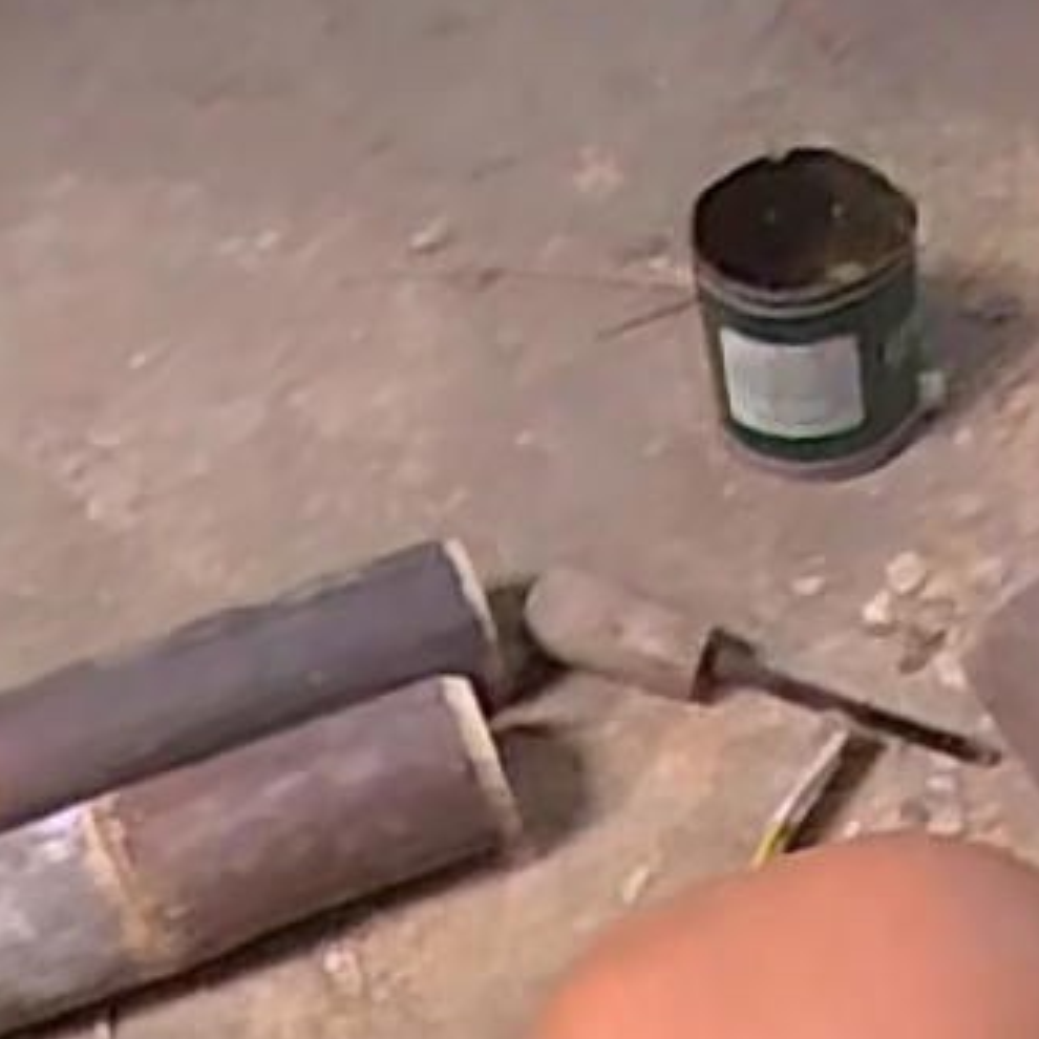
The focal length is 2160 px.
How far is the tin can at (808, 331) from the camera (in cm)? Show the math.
Edges: (810, 146), (810, 477)
Actual size ≈ 15.5 cm
Apparent size = 477 - 146 = 331 px
Distance = focal length · actual size / apparent size = 2160 · 15.5 / 331 = 101.1 cm
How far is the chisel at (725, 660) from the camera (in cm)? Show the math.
Edges: (523, 603), (998, 761)
Actual size ≈ 21.7 cm
Apparent size = √((998 - 523)² + (761 - 603)²) = 501 px
Distance = focal length · actual size / apparent size = 2160 · 21.7 / 501 = 93.6 cm
